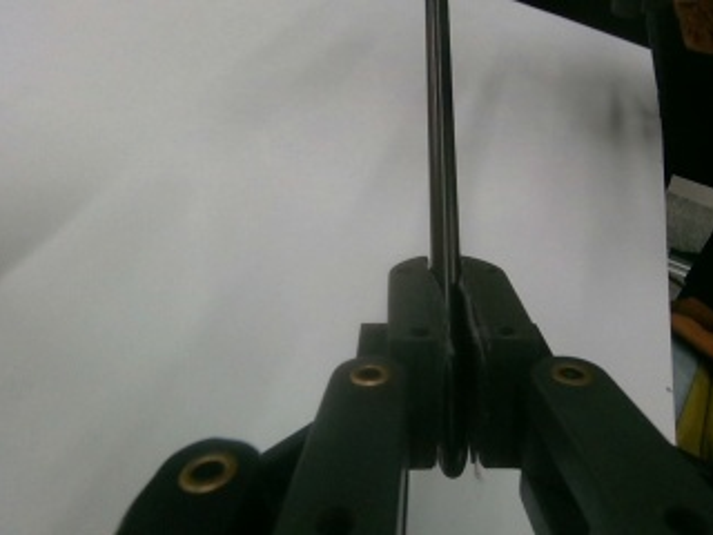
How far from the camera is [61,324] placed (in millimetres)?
189

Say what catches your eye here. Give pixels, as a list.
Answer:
- pen (437, 134)

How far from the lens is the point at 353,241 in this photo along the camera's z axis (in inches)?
9.39

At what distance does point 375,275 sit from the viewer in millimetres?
226

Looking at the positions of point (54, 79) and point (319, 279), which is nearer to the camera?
point (319, 279)

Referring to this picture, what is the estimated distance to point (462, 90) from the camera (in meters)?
0.354

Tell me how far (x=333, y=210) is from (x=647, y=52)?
16.47 inches

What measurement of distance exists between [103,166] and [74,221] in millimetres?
39

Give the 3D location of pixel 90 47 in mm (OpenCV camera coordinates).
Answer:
(-164, -136, 313)

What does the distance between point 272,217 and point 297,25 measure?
212 mm

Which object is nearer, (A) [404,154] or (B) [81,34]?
(A) [404,154]

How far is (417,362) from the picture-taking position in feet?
0.237

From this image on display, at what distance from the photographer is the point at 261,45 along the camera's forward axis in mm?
349

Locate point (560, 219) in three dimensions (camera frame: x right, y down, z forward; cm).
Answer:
(12.0, -2.8, 27.4)

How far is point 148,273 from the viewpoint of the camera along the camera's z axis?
0.210 meters

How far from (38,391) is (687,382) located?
347mm

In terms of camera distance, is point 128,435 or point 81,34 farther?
point 81,34

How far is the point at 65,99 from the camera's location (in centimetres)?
27.7
